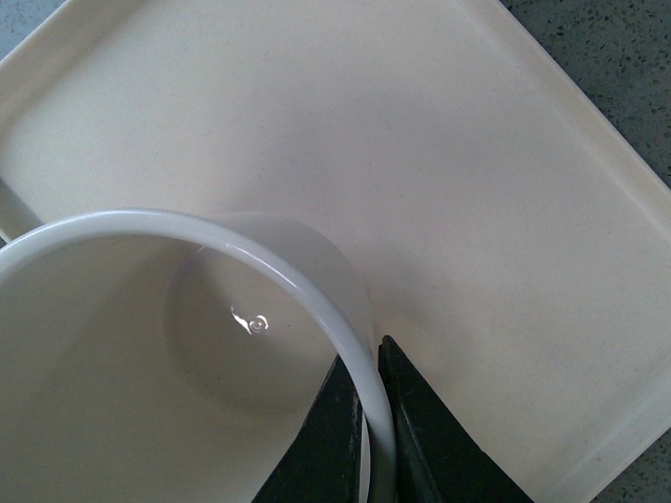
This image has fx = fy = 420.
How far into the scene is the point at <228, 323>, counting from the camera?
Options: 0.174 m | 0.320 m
0.174 m
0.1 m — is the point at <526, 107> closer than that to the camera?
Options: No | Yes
No
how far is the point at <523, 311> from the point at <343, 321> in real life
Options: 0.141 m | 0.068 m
0.141 m
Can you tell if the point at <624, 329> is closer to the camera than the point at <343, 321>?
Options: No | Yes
No
